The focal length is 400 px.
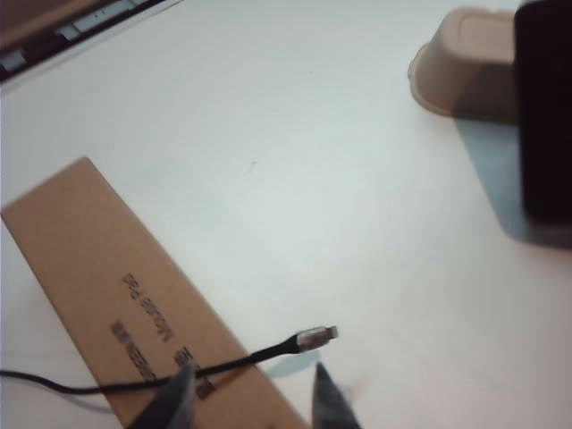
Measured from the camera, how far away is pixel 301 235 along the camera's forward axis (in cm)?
32.0

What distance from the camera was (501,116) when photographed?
364mm

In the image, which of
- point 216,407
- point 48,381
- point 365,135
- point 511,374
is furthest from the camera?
point 365,135

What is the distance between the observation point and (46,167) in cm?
37.7

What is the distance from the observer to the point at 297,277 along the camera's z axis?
0.302 m

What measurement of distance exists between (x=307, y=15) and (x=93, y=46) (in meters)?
0.247

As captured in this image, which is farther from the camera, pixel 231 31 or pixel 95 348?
pixel 231 31

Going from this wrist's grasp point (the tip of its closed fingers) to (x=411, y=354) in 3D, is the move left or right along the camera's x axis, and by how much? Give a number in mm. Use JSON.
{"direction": "right", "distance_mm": 86}

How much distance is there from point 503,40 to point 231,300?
1.026 feet

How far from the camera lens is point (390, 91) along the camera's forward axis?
39.7 cm

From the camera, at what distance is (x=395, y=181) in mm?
340

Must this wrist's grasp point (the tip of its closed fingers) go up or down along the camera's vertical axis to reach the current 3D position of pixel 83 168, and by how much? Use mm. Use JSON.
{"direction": "up", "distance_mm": 71}

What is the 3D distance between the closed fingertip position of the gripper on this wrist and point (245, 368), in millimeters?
120

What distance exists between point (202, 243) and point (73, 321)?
11.4 cm

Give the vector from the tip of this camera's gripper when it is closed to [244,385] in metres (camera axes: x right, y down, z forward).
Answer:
(-0.015, 0.047, 0.108)

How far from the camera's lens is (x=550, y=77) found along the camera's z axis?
0.976ft

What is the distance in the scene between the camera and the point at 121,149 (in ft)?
1.252

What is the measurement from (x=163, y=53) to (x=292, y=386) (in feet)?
1.230

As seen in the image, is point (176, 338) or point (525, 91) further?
point (525, 91)

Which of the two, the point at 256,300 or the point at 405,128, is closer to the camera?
the point at 256,300

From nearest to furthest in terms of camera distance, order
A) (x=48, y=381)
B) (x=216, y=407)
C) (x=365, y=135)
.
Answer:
(x=216, y=407)
(x=48, y=381)
(x=365, y=135)

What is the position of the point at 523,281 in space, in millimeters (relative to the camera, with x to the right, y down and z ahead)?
(161, 47, 286)

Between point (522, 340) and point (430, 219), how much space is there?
0.103 metres

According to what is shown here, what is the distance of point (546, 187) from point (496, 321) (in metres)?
0.103

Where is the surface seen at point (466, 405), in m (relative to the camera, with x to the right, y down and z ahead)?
(0.106, 0.116, 0.248)

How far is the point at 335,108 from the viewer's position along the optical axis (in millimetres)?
390

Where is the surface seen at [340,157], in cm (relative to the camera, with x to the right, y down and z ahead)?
(4.1, -5.1, 35.8)
